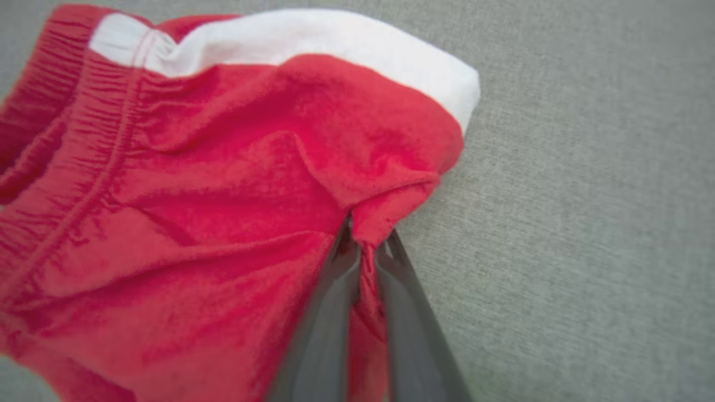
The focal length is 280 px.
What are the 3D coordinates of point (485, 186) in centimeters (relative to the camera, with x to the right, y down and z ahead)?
(5.3, -0.6, 11.5)

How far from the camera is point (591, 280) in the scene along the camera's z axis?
0.103 metres

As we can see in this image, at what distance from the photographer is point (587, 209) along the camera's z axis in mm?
111

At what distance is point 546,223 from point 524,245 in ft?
0.045

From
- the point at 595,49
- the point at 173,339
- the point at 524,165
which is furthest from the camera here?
the point at 595,49

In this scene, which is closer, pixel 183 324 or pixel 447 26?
pixel 183 324

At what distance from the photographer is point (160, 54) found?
108 millimetres

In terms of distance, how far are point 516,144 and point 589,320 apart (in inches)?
2.89

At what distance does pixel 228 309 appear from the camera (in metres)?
0.099

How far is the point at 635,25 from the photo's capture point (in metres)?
0.148

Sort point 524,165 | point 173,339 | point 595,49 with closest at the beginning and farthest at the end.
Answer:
point 173,339, point 524,165, point 595,49

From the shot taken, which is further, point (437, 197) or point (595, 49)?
point (595, 49)

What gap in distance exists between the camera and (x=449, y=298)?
0.336 feet

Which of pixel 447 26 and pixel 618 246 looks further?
pixel 447 26

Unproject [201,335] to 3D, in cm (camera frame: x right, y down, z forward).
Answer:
(-5.5, 4.8, 9.6)

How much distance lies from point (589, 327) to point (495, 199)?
0.057 m

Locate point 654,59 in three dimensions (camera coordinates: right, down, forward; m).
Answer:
(0.159, -0.076, 0.138)

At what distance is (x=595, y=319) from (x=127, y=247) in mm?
180

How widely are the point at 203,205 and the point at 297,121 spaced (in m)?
0.052

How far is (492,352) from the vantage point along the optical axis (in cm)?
9.7

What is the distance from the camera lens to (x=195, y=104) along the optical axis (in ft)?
0.359

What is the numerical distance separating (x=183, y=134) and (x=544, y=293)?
15.3 cm

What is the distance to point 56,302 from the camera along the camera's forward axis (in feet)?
0.327
